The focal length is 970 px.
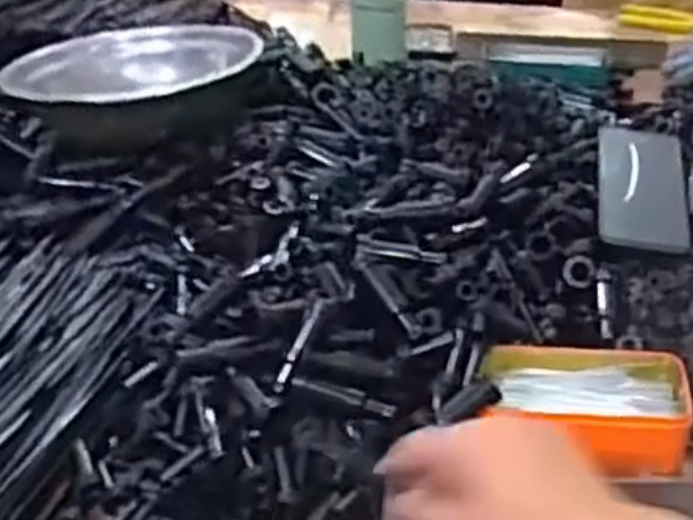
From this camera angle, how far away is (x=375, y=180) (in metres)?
0.80

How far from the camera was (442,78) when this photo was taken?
0.92m

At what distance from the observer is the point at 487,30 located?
1.20 metres

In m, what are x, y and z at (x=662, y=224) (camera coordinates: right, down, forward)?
(0.254, -0.030, 0.759)

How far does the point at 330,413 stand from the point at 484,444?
0.16m

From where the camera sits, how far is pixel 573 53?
114.0 cm

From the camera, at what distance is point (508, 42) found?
3.837ft

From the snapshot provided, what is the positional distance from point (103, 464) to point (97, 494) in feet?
0.07

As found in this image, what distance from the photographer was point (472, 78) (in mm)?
905

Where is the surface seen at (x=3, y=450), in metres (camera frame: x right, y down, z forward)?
(-0.198, 0.116, 0.622)

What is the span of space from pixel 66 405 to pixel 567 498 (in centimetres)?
34.7

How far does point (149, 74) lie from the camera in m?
0.97

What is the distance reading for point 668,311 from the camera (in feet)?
2.24

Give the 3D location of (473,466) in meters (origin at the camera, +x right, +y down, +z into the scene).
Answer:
(0.063, 0.103, 0.475)

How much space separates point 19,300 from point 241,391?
0.20 metres

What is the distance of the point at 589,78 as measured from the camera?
1114 mm

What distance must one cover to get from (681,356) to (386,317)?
0.21 meters

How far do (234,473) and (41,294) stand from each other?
23.9 centimetres
